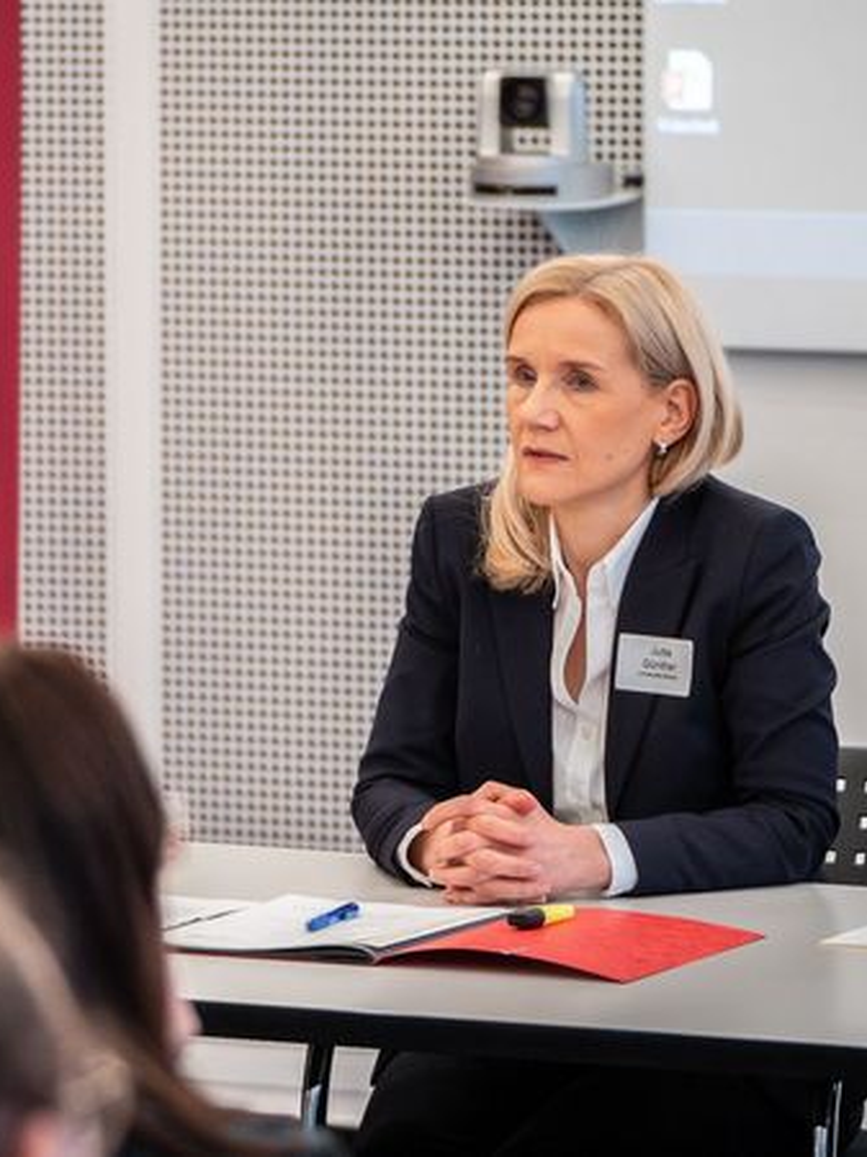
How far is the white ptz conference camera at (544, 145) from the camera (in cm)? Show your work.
Edge pixels: (467, 177), (621, 177)
Real size: about 28.3 cm
Apparent size = 621 - 467 = 154 px
Focal length: about 5220 px
Depth = focal length * real size / apparent size = 5220 * 28.3 / 154 = 959.3 cm
